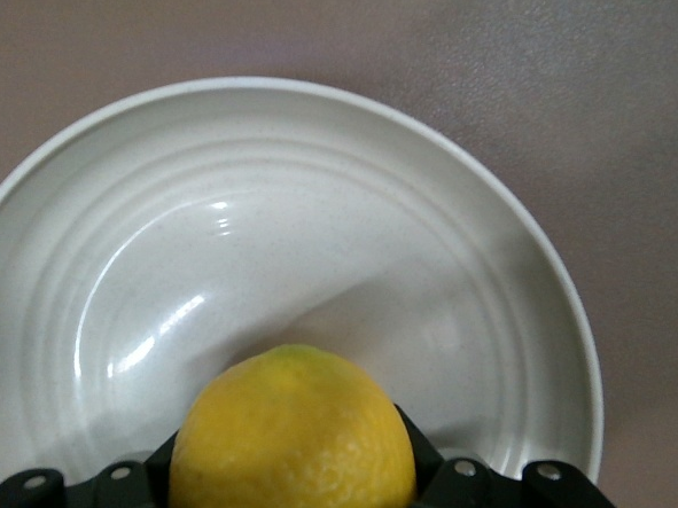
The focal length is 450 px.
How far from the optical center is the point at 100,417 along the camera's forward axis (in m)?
0.151

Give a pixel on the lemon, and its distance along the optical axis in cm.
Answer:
(291,438), 9.5 cm

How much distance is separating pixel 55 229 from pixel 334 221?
85mm

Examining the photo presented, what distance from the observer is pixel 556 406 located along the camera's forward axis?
0.128 metres

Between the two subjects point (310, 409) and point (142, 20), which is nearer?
point (310, 409)

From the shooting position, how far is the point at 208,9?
0.454ft

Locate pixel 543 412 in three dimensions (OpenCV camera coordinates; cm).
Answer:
(6.0, 4.6, 13.0)

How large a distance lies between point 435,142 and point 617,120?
64 millimetres

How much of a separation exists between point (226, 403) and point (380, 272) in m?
0.059

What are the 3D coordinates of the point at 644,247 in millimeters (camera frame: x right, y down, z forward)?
(94, -2, 137)

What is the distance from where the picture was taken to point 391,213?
13.1 cm

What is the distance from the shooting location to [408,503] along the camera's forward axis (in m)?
0.095

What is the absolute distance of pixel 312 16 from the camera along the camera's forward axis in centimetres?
13.6

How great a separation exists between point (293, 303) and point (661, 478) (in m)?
0.132

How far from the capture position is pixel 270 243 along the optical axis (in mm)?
138

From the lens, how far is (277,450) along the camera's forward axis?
0.093 meters

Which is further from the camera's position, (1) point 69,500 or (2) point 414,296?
(2) point 414,296

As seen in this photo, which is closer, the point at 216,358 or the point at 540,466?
the point at 540,466
